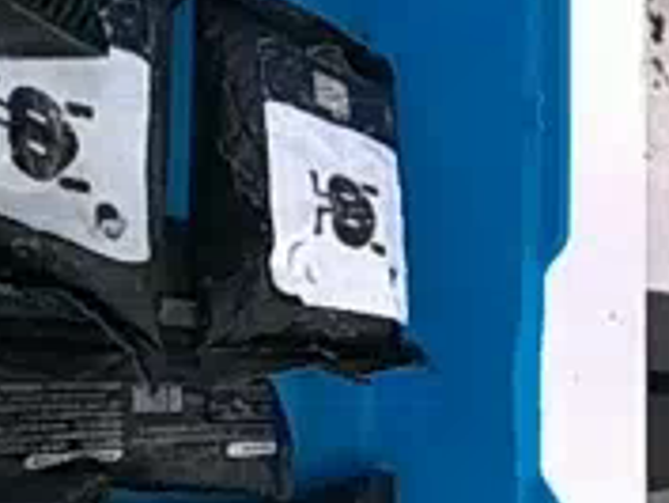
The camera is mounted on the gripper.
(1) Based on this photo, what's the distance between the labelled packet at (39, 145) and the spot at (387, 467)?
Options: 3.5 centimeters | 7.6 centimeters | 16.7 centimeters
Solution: 16.7 centimeters
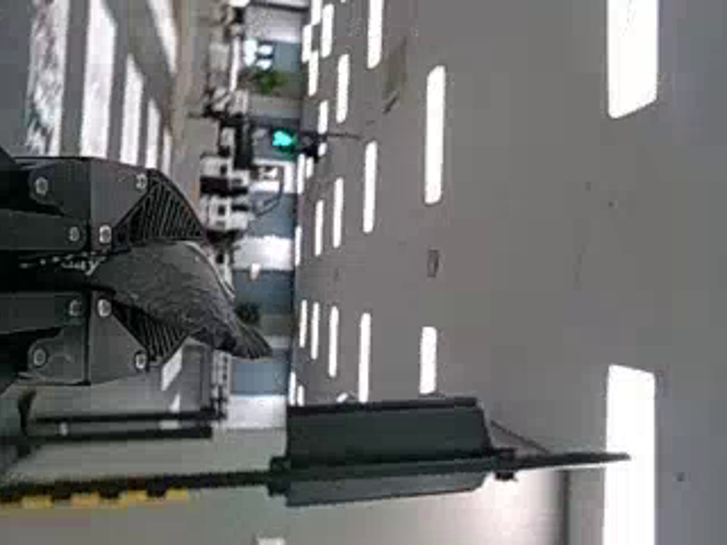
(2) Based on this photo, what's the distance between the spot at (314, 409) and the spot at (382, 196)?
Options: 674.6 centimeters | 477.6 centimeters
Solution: 477.6 centimeters
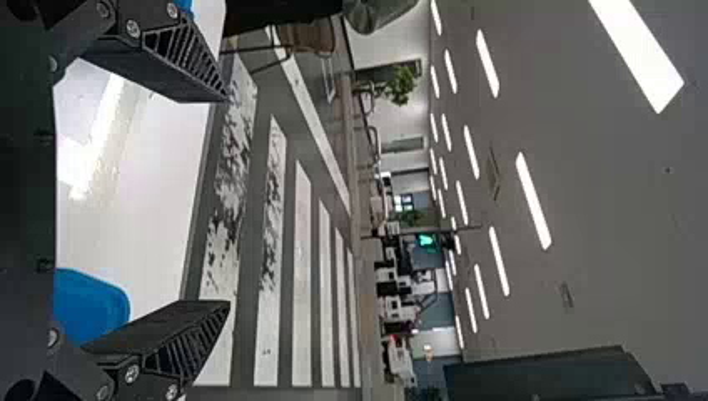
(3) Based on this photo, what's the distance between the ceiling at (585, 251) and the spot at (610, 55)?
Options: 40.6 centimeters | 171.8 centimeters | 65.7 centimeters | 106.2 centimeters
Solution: 171.8 centimeters
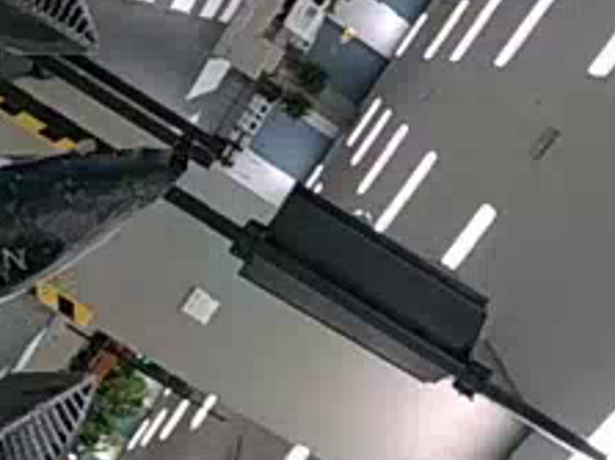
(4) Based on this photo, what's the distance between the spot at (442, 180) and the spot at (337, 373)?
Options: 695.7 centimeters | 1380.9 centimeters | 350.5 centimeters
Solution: 350.5 centimeters
